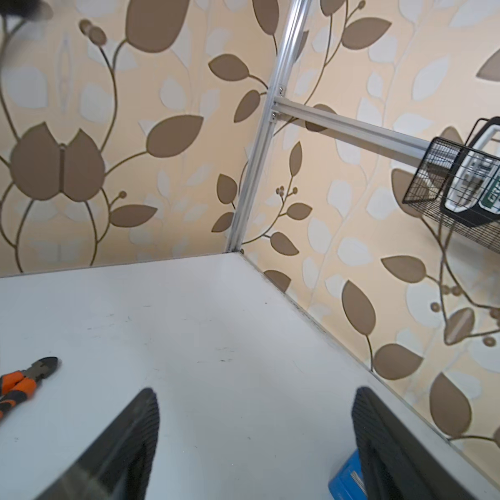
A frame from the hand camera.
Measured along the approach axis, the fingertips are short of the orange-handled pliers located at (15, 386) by 17.5 centimetres.
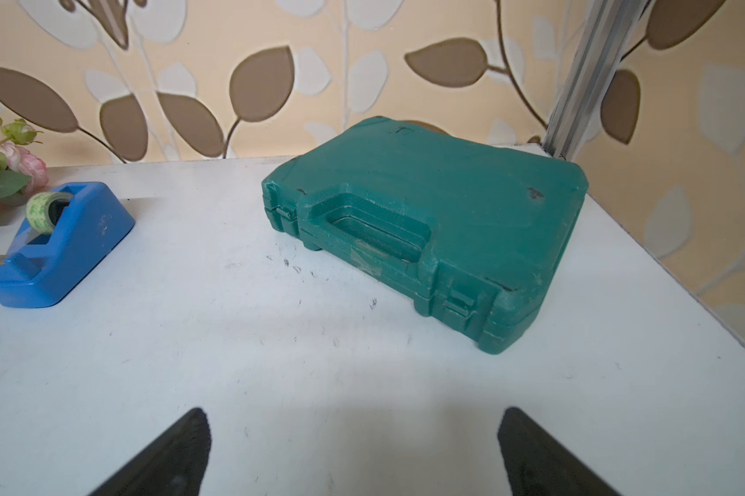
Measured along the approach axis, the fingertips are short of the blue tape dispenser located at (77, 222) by 18.8 centimetres.
